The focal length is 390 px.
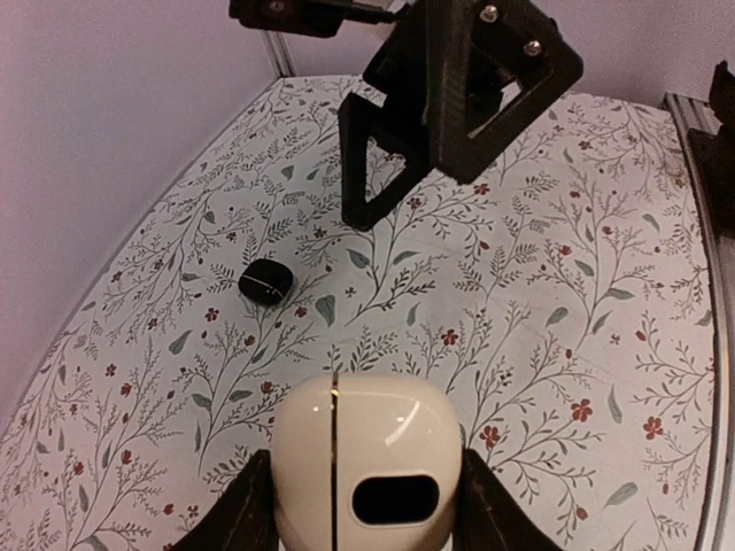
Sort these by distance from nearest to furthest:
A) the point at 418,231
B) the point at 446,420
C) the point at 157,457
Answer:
1. the point at 446,420
2. the point at 157,457
3. the point at 418,231

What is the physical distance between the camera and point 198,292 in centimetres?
40.5

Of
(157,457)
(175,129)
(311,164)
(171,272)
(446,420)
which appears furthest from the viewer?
(175,129)

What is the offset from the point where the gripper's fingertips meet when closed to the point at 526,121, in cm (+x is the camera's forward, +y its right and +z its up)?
(3.2, 5.8, 10.5)

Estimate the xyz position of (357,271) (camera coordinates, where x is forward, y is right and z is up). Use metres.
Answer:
(0.375, -0.006, -0.001)

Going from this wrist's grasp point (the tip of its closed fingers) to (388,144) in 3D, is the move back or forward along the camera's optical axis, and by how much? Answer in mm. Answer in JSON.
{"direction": "forward", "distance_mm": 120}

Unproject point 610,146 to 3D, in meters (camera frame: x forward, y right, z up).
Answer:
(0.411, 0.310, 0.156)

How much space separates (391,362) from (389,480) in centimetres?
24.0

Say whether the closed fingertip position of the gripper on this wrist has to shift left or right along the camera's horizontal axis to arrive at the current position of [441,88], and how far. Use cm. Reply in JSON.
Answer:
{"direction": "right", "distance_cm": 2.4}

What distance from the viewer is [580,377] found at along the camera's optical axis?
26.6 cm

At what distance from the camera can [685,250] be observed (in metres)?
0.304

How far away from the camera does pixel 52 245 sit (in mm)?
414

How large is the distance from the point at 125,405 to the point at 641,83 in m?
0.838

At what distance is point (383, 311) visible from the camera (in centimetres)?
34.3

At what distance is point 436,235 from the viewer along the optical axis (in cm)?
38.0

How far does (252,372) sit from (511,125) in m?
0.293

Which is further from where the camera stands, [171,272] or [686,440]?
[171,272]

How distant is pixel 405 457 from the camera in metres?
0.075

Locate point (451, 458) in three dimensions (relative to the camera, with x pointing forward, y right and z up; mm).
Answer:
(77, 19, -41)

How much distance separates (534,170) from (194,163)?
49.8 centimetres

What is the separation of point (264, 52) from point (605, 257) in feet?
2.331

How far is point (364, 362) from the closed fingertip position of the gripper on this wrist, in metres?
0.224

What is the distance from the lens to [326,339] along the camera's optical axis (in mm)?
338

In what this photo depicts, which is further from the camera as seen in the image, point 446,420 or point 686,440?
point 686,440

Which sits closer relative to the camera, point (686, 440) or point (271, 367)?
point (686, 440)

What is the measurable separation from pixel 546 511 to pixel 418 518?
21.4 centimetres

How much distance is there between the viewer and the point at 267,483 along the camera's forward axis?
77mm
